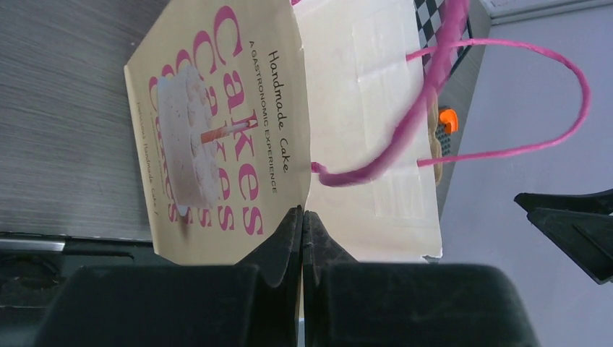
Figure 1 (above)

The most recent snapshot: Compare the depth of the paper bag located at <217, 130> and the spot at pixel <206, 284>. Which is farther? the paper bag located at <217, 130>
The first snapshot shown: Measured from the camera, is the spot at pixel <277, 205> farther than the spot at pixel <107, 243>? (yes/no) No.
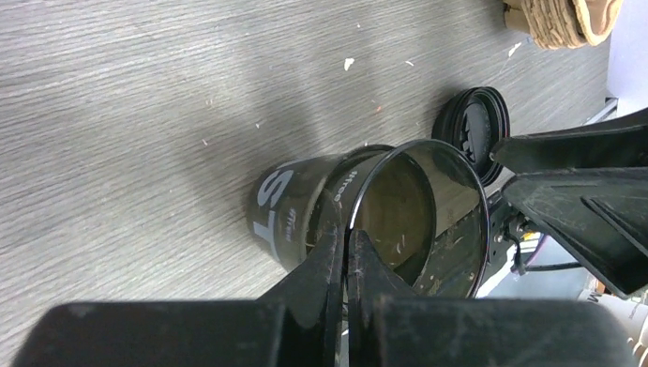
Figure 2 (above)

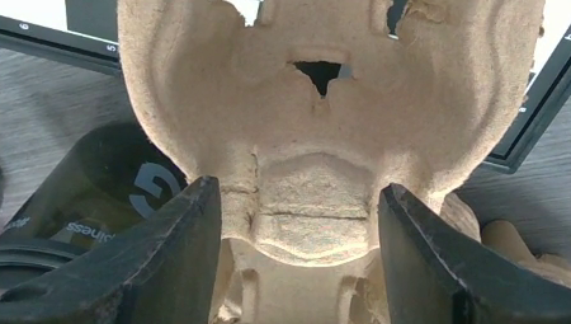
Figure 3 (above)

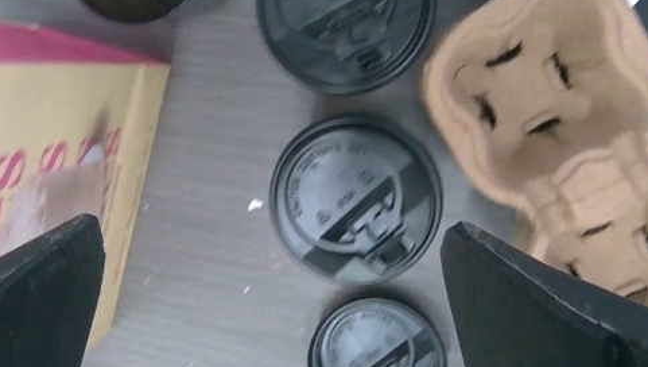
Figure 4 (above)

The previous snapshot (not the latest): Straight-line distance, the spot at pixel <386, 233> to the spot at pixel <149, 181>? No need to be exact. Close to 157 mm.
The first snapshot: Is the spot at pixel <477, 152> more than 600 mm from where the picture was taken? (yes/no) Yes.
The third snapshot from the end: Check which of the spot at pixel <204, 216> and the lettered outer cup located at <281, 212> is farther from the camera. the spot at pixel <204, 216>
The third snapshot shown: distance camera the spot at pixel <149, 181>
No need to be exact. It's about 258 mm away.
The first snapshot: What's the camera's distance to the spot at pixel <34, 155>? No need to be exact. Close to 302 mm.
